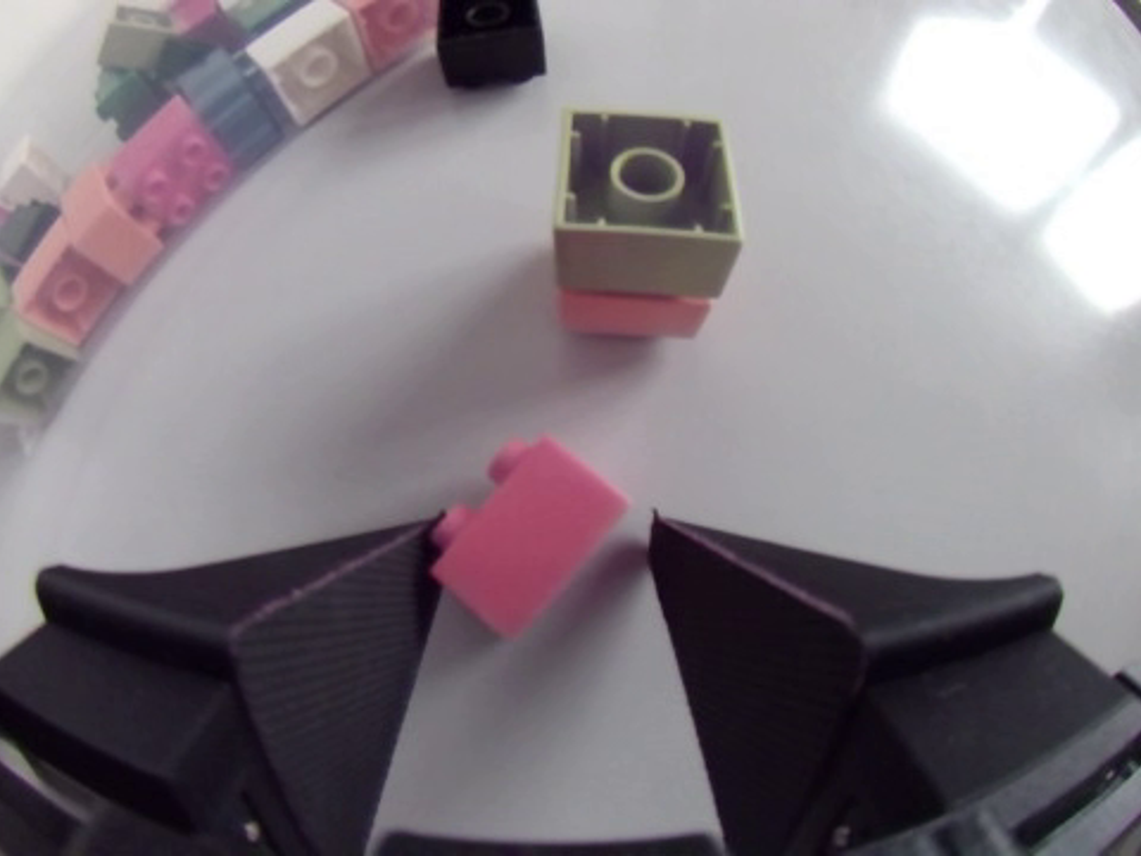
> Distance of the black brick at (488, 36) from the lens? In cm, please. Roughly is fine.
13 cm.
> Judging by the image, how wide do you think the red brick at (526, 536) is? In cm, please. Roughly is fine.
2 cm.
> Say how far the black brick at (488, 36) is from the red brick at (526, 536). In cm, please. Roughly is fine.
13 cm.
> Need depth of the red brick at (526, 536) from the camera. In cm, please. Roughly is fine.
9 cm.
